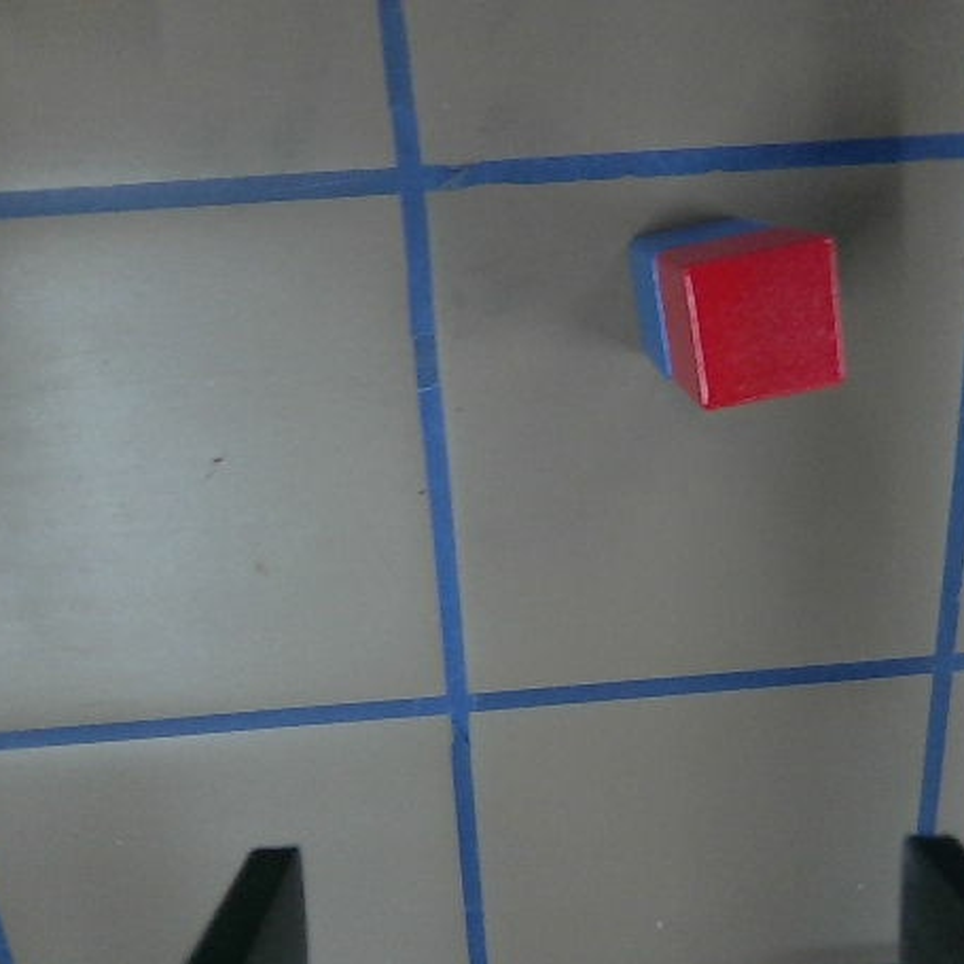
<question>do i go right to grab the red block at (753, 297)?</question>
<answer>yes</answer>
